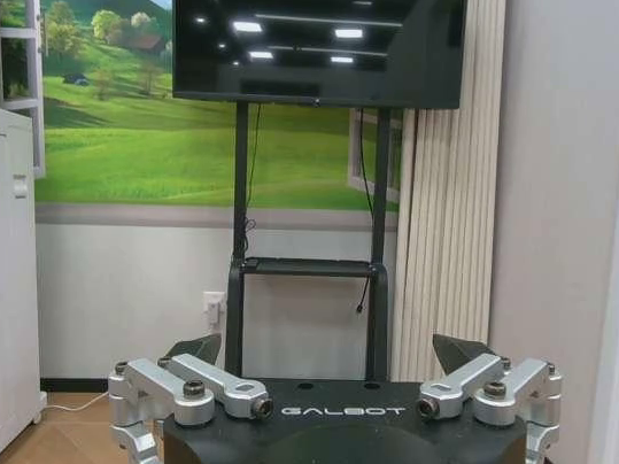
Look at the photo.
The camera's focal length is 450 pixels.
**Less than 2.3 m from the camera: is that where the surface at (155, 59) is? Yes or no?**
yes

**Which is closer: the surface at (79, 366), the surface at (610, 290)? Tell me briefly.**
the surface at (610, 290)

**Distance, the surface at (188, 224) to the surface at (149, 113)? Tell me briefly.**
~0.45 m

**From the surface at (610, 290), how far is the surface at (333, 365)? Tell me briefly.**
1.08 m or so.

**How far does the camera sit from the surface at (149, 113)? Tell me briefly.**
Roughly 1.70 m.

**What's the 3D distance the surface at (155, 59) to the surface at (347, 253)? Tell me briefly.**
Straight line: 1.04 m.

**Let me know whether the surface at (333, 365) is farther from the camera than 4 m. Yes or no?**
no

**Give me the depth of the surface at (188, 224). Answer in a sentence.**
The depth is 1.76 m.

